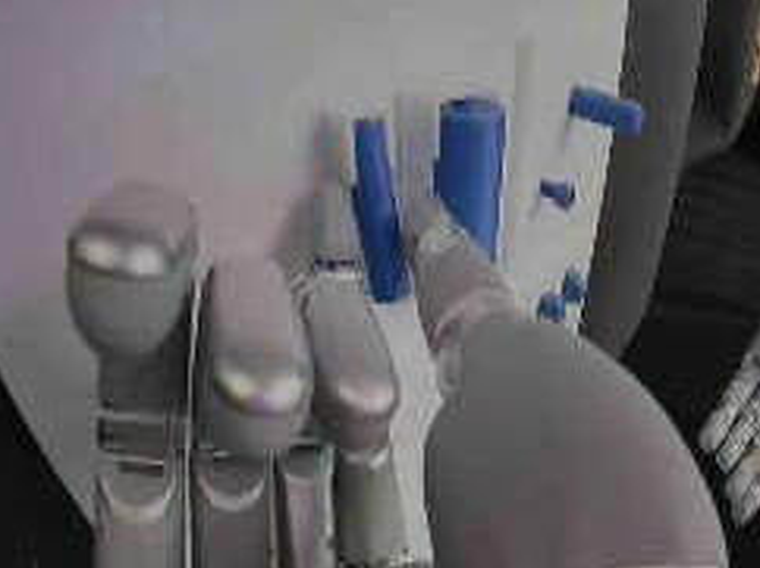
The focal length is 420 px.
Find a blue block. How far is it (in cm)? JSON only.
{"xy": [475, 164], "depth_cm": 14.9}
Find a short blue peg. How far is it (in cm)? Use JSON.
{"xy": [375, 196], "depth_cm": 14.1}
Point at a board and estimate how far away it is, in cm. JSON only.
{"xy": [70, 39], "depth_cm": 7.6}
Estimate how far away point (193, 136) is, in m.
0.11
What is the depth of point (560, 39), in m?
0.21
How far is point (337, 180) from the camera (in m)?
0.15
